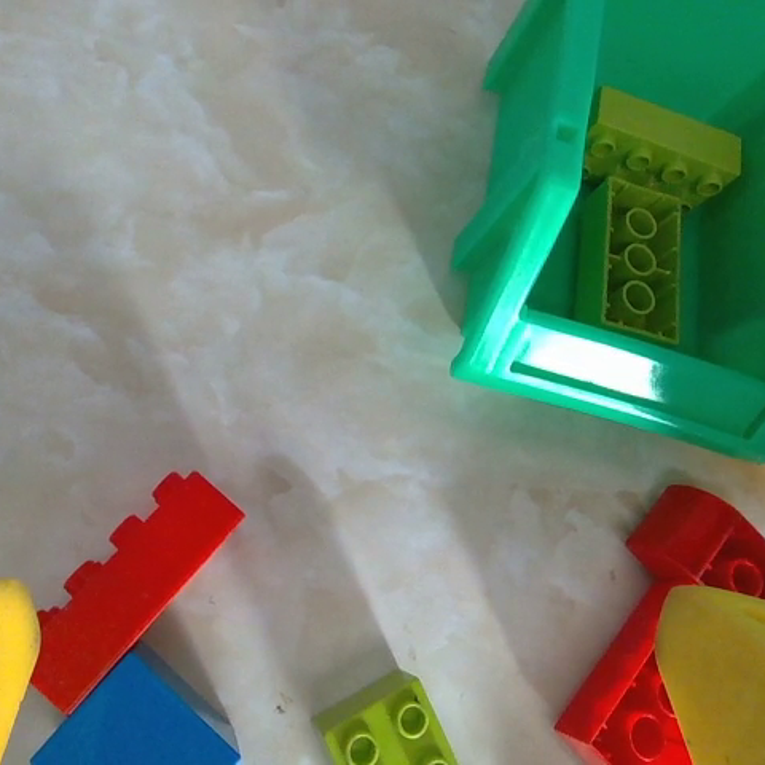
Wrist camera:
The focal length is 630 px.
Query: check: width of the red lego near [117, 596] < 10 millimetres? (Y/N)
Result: N
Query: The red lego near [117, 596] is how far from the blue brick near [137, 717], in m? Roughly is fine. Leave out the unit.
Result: 0.03
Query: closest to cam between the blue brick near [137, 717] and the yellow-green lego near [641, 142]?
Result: blue brick
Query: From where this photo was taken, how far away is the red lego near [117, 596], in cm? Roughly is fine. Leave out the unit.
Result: 16
